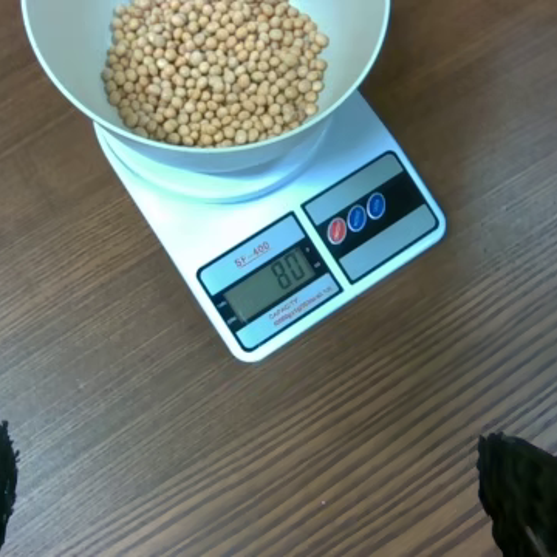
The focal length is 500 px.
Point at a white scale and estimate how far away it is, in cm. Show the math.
Location: (331, 218)
Opposite edges: (167, 251), (377, 116)
Span in pixels = √((377 - 167)² + (251 - 116)²) = 250 px
Physical span ≈ 15.0 cm
Distance = focal length · physical span / span in pixels = 500 · 15.0 / 250 = 30.0 cm
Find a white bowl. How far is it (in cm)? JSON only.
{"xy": [67, 23], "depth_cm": 24.3}
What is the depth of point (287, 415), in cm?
29.6
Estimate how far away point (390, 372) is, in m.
0.30
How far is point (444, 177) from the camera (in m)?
0.33
